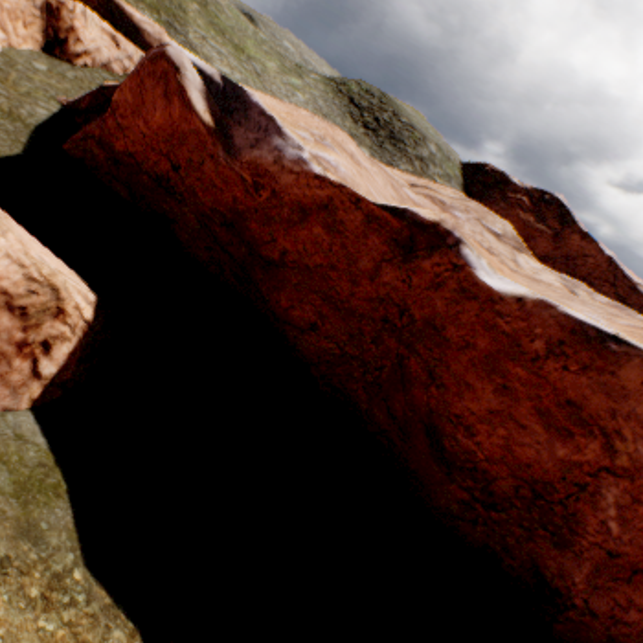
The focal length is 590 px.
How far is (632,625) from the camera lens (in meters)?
16.3

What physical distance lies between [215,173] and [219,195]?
2.21 ft

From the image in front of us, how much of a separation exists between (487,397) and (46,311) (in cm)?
1068

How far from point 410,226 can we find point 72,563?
36.7ft

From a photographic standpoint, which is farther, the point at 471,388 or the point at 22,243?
the point at 471,388

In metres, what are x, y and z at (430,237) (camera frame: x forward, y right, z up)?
(15.71, 2.61, 2.09)

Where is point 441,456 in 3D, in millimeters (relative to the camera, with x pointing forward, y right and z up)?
(16942, 3163, -3745)

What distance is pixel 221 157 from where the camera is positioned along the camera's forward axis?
17.9m

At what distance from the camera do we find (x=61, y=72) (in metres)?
26.6

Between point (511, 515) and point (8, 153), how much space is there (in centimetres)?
1903

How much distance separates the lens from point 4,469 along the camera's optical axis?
10.4 m

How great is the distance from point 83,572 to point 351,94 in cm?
5885

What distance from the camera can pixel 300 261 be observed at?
17.9m

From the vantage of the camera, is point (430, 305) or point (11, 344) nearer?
point (11, 344)

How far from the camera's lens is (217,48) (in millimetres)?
45490

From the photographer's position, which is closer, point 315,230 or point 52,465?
point 52,465

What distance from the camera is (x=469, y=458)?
16.1 meters

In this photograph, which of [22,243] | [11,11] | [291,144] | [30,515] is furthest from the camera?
[11,11]

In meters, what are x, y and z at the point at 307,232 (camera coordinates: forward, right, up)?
(17.30, -0.51, 2.56)

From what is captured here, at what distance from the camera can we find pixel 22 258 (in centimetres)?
1226

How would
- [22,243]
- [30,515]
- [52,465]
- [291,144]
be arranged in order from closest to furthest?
[30,515]
[52,465]
[22,243]
[291,144]

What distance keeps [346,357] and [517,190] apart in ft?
161

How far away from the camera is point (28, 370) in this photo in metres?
11.9
